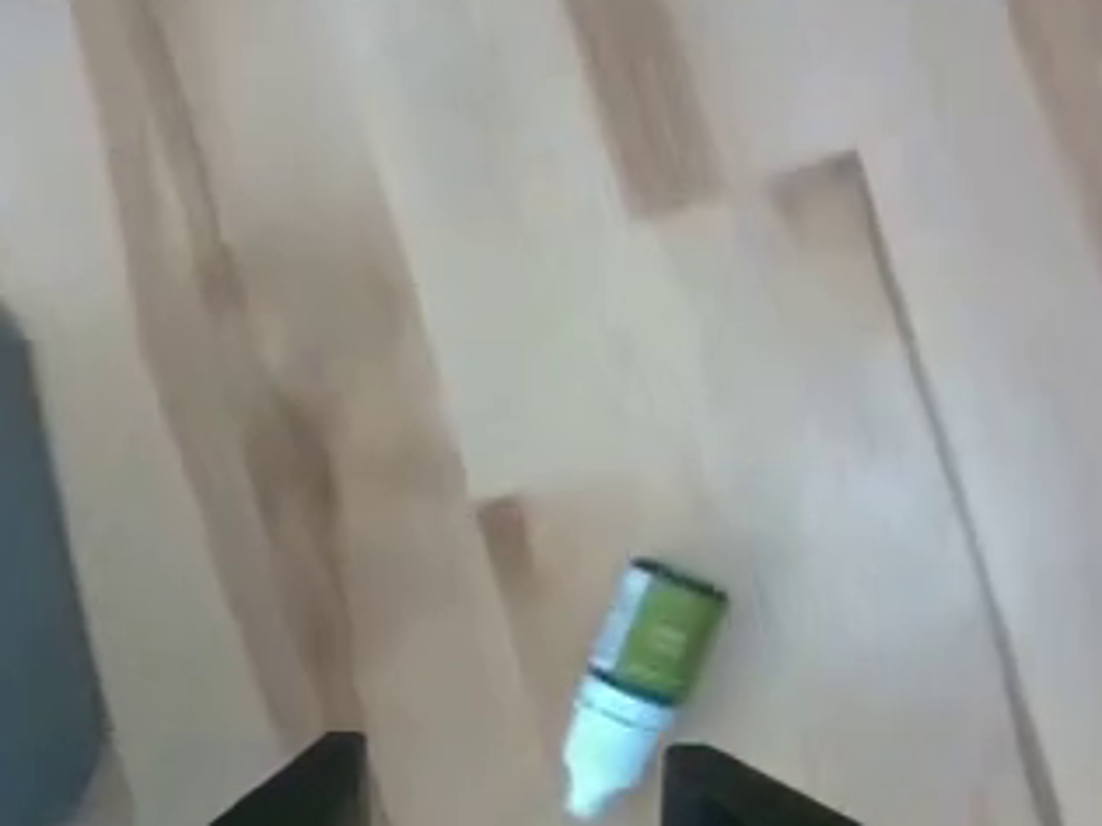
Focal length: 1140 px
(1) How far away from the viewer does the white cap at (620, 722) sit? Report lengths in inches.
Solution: It's about 8.0 inches away.
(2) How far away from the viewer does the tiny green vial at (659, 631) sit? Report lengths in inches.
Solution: It's about 7.9 inches away.
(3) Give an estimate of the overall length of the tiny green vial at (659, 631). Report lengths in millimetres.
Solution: That's around 49 millimetres.
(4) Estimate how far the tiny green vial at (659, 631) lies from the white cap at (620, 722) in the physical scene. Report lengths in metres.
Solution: It comes to 0.018 metres.
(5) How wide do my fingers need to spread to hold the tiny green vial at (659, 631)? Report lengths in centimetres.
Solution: About 1.6 centimetres.
